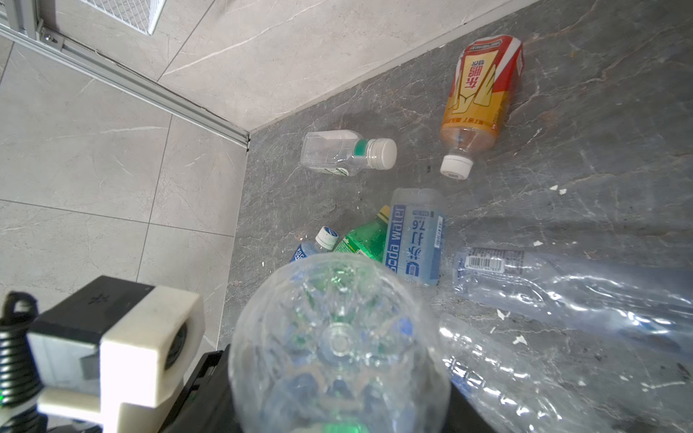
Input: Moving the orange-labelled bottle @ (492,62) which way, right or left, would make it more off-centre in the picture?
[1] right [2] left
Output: 1
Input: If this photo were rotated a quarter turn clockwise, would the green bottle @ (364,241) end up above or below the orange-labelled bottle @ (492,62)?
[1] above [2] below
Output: 1
